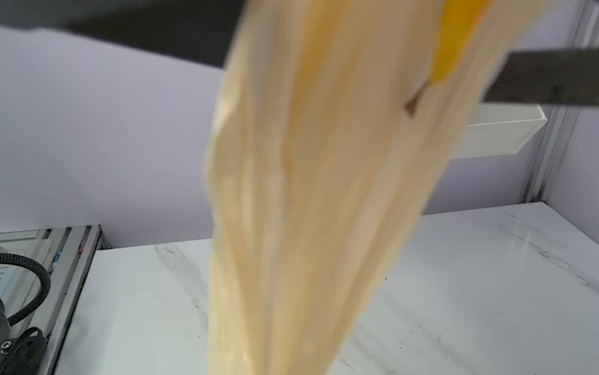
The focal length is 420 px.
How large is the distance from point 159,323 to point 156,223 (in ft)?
0.69

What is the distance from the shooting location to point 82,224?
630 millimetres

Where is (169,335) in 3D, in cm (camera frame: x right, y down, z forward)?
(-14.7, 15.5, 46.0)

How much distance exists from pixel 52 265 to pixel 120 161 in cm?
16.2

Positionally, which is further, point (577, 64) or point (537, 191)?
point (537, 191)

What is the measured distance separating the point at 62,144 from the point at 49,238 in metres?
0.14

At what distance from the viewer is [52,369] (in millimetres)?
421

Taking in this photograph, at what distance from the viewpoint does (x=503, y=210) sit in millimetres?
691

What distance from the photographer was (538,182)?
729 mm

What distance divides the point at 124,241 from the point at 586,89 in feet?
2.21

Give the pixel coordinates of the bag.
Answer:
(315,195)

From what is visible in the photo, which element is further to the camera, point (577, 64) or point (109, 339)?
point (109, 339)

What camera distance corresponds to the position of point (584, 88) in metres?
0.08

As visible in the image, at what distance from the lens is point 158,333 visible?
462 mm

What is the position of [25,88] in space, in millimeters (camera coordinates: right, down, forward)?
(-360, -121, 528)

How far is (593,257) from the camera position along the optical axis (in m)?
0.59

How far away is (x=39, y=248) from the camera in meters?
0.58
